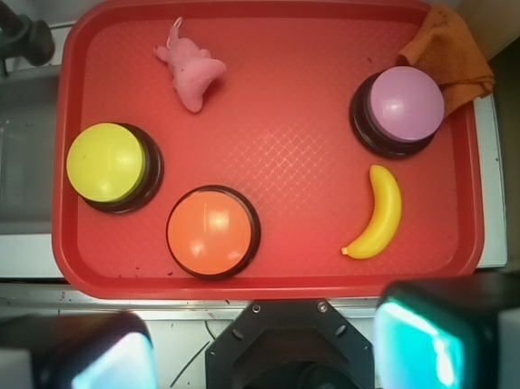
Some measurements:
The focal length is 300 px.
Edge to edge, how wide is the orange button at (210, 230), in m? 0.082 m
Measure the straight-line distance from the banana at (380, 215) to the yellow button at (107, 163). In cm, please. 24.9 cm
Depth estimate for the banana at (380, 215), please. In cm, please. 27.2 cm
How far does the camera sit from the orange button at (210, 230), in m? 0.256 m
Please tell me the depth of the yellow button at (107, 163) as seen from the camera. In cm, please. 26.0 cm
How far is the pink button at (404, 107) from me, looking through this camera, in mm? 261 mm
